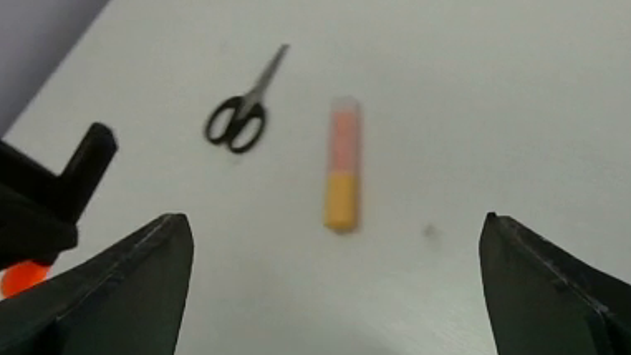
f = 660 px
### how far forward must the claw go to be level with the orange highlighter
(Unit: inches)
Approximately 9.9 inches.

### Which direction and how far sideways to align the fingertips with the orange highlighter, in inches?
0.3 inches to the right.

